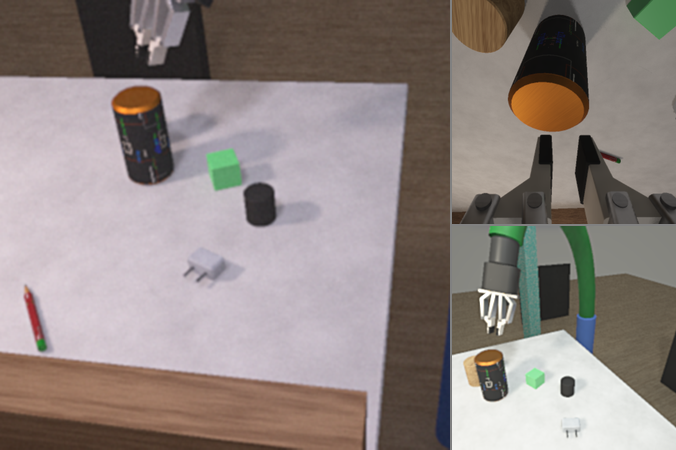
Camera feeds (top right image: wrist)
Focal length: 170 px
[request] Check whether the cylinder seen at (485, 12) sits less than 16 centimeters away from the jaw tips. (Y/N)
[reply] Y
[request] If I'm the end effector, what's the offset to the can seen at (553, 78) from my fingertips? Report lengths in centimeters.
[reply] Left by 0.4 centimeters / up by 2.7 centimeters / forward by 4.5 centimeters
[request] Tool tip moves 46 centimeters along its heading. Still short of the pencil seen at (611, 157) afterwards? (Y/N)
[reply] N
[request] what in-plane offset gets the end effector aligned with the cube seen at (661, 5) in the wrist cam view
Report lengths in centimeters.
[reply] Right by 9.2 centimeters / up by 7.4 centimeters
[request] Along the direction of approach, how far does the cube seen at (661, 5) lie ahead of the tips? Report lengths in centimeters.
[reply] ~10.2 centimeters
